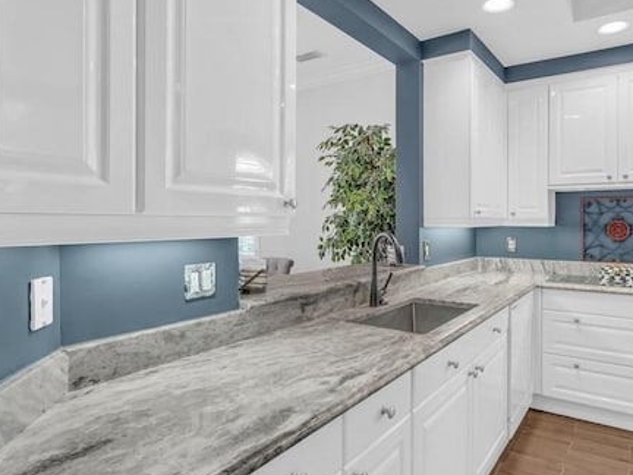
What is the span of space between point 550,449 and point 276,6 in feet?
8.59

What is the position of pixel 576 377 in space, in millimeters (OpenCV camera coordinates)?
(1718, 922, 2571)

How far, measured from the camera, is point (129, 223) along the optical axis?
80 cm

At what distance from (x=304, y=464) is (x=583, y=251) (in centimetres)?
301

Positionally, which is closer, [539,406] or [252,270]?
[252,270]

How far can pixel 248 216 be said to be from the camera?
41.0 inches

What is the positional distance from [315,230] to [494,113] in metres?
2.48

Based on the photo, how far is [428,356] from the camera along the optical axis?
4.43 ft

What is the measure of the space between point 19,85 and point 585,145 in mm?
3197

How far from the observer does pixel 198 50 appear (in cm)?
89

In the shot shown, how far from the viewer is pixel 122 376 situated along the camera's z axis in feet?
3.95

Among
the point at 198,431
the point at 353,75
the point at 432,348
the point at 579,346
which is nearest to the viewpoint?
the point at 198,431

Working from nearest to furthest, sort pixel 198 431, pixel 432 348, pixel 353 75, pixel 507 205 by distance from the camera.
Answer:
pixel 198 431
pixel 432 348
pixel 507 205
pixel 353 75

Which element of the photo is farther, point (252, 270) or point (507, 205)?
point (507, 205)

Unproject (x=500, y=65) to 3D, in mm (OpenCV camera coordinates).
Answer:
(1445, -1352, 3038)

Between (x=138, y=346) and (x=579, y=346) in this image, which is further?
(x=579, y=346)

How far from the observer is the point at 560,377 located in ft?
8.61

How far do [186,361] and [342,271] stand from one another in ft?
4.11

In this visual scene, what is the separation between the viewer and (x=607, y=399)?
96.9 inches

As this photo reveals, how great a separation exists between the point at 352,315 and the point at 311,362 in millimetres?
621

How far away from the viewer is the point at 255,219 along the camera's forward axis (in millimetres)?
1061

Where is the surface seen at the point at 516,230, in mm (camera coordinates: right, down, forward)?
(1702, -57, 3326)

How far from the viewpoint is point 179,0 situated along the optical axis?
2.77ft
